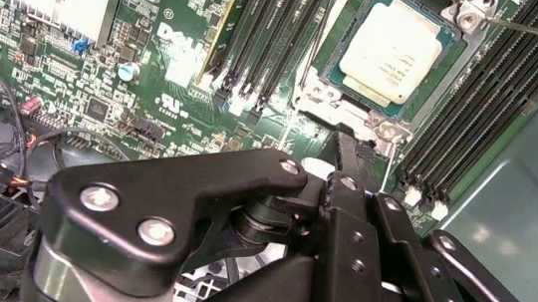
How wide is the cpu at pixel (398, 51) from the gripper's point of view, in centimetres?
4 centimetres
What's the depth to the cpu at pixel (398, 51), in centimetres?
20 centimetres
